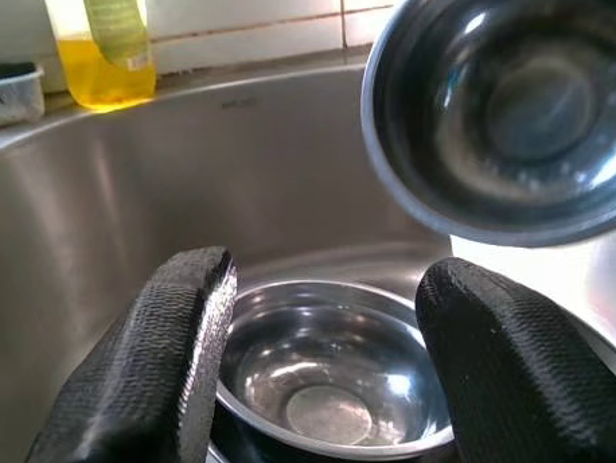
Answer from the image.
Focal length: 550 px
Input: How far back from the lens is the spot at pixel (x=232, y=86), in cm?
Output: 46.0 cm
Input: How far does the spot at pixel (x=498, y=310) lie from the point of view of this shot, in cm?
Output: 7.6 cm
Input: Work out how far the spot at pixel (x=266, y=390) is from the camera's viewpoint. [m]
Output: 0.344 m
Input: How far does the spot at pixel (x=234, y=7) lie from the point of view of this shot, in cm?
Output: 48.4 cm
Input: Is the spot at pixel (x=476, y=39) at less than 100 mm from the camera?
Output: Nope
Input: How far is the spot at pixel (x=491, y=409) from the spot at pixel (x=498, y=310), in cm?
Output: 1.3 cm
